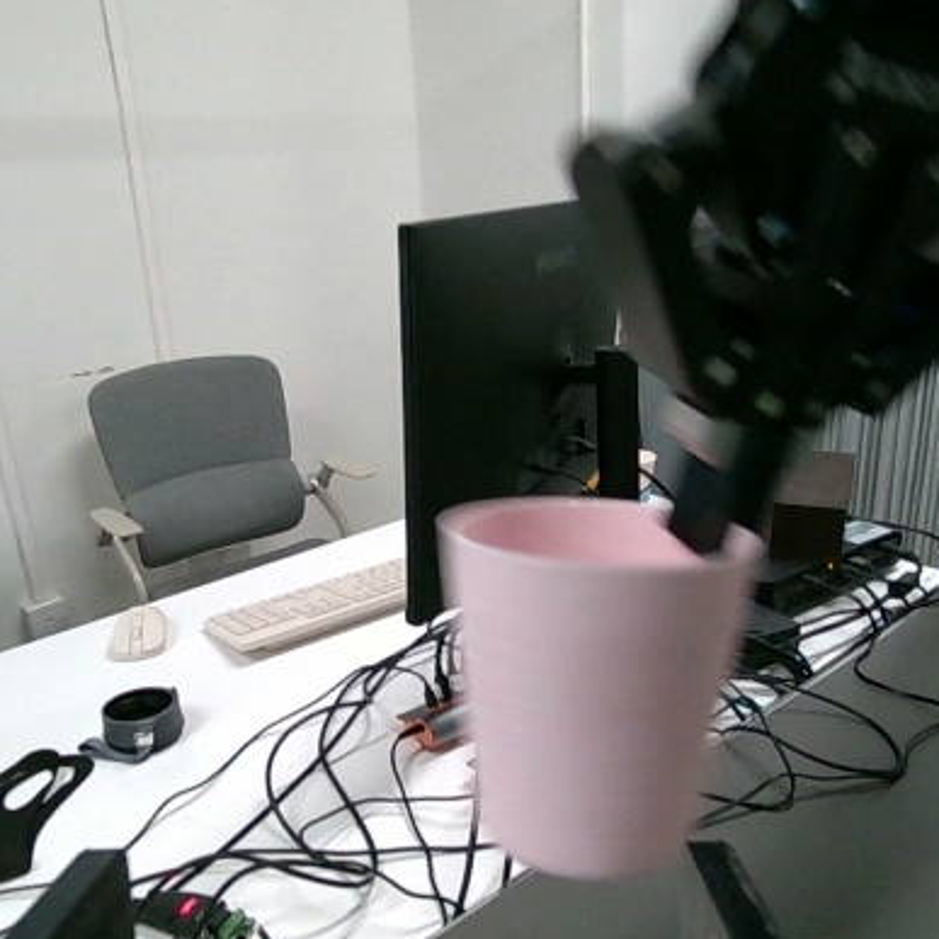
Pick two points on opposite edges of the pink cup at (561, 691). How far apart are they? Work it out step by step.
Actual size ≈ 11.9 cm
Edge pixels: (520, 860), (609, 500)
Size in the image = √((609 - 520)² + (860 - 500)²) = 371 px
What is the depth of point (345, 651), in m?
1.063
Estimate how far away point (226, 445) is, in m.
2.184
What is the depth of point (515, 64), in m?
2.219
